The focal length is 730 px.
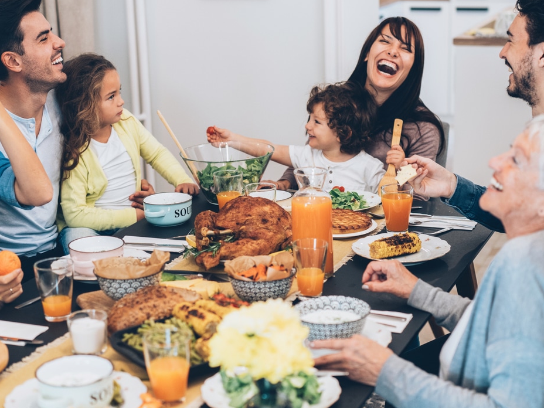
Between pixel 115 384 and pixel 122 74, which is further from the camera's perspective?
pixel 122 74

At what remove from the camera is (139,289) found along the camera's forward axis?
154 cm

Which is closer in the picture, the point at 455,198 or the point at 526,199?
the point at 526,199

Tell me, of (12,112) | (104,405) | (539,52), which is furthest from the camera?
(12,112)

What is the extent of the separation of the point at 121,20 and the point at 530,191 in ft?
10.8

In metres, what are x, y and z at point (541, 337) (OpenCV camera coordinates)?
(0.41, 0.20, 1.12)

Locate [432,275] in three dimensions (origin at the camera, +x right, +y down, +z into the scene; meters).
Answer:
(0.40, 0.18, 1.79)

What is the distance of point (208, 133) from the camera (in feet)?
8.87

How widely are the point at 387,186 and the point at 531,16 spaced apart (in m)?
0.67

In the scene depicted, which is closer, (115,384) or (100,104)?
(115,384)

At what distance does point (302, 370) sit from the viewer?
1012 mm

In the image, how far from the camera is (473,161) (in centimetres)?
511

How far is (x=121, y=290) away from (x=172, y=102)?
2.80 meters

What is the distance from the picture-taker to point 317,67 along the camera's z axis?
3966mm

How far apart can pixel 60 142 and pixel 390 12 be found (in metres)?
4.73

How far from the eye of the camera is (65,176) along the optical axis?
102 inches

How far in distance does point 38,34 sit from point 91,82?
0.78ft

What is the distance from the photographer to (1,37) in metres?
2.48

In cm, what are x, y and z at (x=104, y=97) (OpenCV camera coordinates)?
(-61, -39, 263)

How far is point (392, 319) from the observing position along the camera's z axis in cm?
153

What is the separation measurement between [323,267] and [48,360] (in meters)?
0.61

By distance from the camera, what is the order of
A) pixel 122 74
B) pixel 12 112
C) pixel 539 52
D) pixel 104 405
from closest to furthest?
1. pixel 104 405
2. pixel 539 52
3. pixel 12 112
4. pixel 122 74

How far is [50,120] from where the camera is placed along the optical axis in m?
2.62
